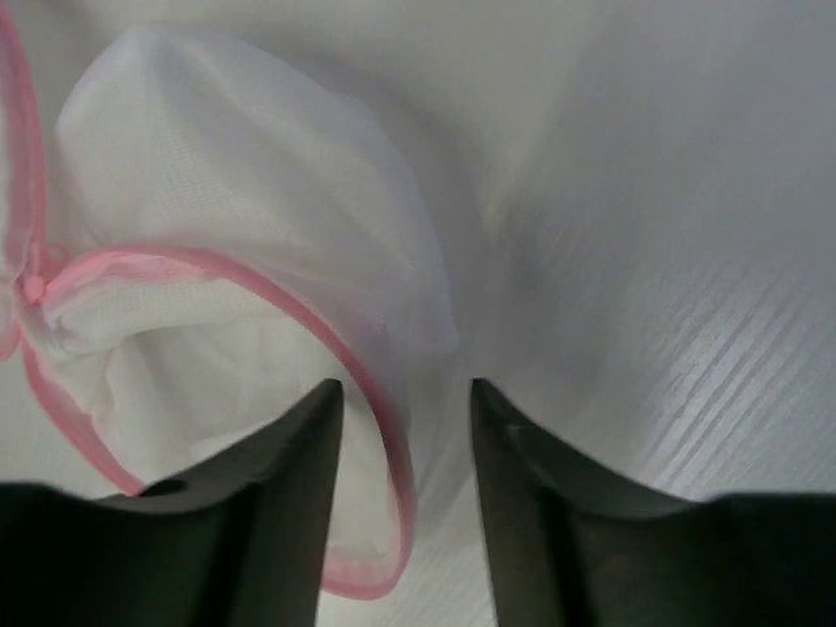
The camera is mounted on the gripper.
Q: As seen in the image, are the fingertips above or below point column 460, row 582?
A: Above.
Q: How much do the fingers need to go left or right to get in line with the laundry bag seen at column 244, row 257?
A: Left by 1.9in.
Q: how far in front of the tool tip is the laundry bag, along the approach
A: 1.2in.
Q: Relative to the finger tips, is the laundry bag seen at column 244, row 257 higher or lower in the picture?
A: Higher.
